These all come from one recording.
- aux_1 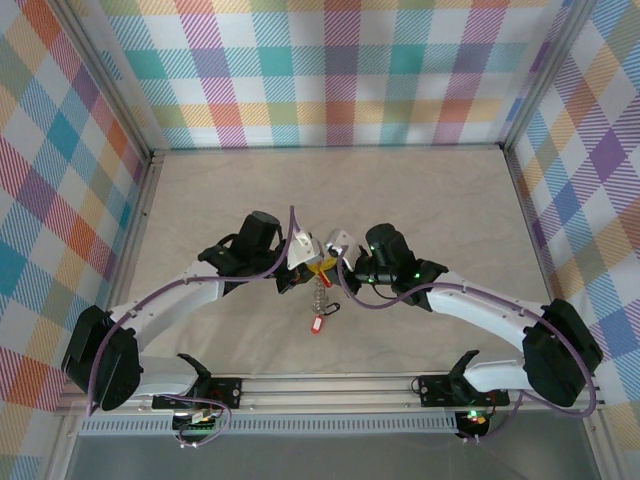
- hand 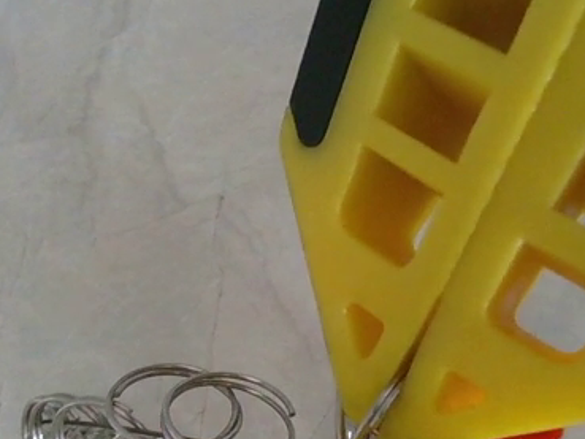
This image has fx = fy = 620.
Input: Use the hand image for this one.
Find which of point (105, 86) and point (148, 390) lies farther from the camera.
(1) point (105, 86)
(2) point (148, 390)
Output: (1)
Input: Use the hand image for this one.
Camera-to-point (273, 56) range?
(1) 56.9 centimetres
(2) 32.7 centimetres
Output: (2)
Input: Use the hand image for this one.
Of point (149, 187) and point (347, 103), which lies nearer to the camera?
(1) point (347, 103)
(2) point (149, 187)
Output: (1)
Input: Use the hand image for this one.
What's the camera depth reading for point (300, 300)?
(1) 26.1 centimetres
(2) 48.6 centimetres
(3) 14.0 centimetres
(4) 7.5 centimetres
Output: (1)
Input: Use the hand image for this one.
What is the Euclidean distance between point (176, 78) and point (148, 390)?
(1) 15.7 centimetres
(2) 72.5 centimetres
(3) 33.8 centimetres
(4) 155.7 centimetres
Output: (1)
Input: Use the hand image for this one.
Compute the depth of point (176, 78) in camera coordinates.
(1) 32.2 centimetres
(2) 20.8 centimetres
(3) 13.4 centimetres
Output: (1)
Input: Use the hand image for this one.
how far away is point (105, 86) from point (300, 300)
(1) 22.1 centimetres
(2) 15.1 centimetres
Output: (2)
